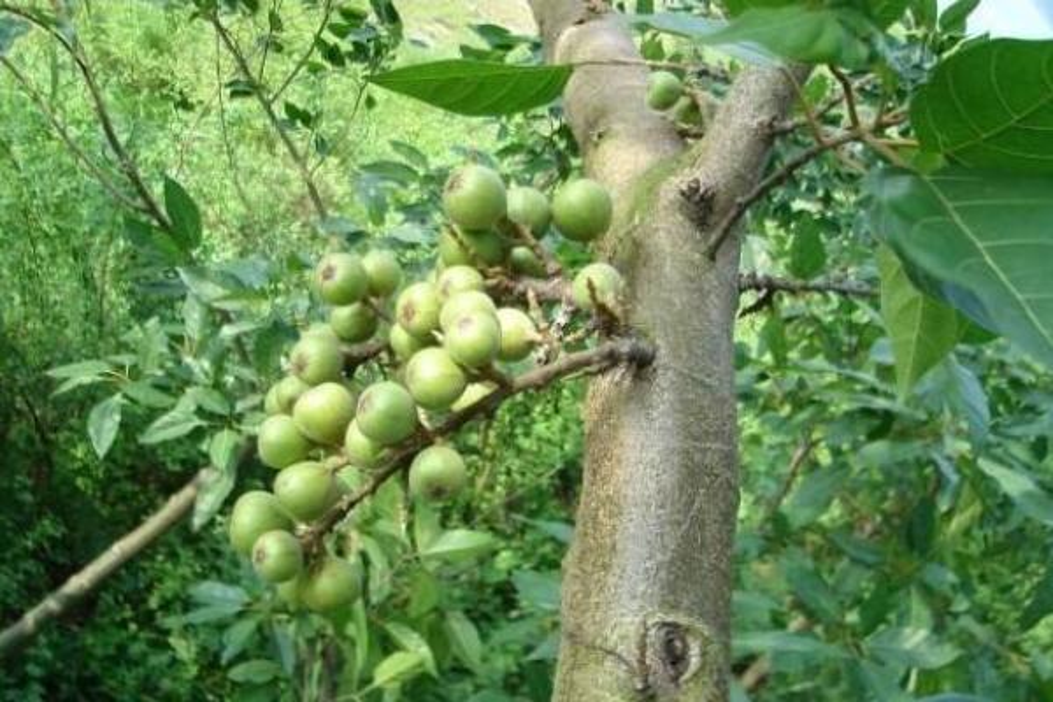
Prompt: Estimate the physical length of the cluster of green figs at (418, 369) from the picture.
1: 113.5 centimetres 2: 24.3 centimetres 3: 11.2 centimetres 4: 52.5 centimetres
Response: 2

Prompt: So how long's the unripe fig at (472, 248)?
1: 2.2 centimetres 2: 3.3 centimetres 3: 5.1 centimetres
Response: 2

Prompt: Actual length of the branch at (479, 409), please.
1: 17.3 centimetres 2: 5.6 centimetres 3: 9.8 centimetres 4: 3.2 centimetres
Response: 1

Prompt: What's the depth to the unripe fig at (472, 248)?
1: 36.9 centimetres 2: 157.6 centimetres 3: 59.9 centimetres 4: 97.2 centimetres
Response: 4

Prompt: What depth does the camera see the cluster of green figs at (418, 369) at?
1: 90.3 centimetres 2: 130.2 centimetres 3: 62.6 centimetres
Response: 1

